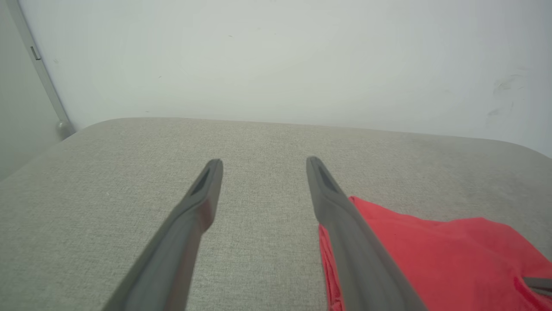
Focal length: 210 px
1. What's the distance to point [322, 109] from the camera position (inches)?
26 in
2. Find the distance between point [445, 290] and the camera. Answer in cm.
17 cm
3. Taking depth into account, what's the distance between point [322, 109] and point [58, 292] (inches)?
26 in
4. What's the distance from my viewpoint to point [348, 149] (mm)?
391 mm
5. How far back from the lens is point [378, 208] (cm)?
26 cm
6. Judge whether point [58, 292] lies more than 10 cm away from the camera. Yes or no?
yes
